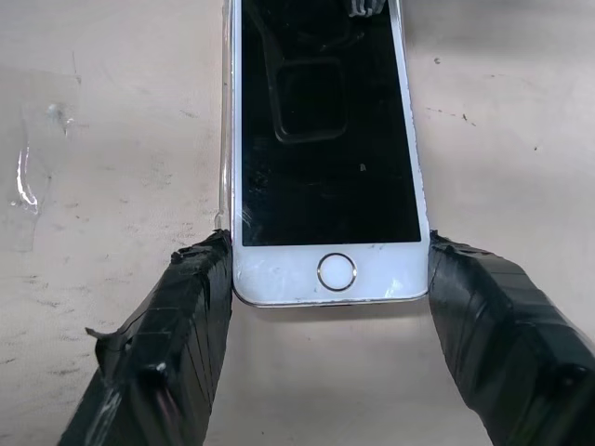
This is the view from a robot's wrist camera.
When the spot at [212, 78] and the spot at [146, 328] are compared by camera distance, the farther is the spot at [212, 78].
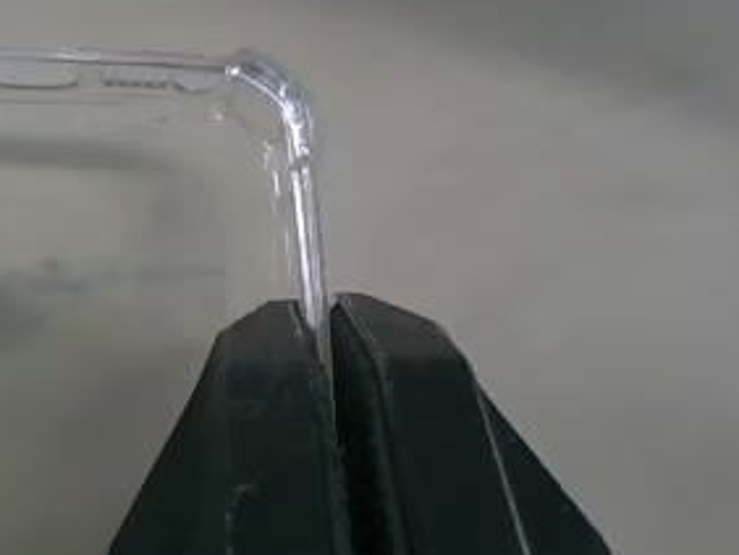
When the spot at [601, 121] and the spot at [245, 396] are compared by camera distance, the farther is the spot at [601, 121].
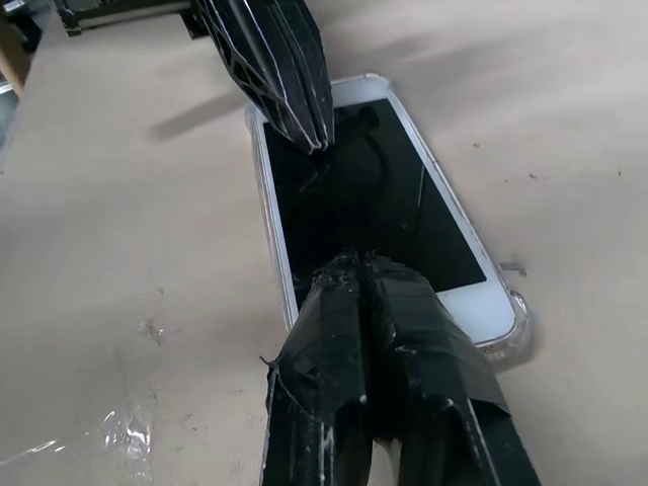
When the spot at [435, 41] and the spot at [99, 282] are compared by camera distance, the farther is the spot at [435, 41].
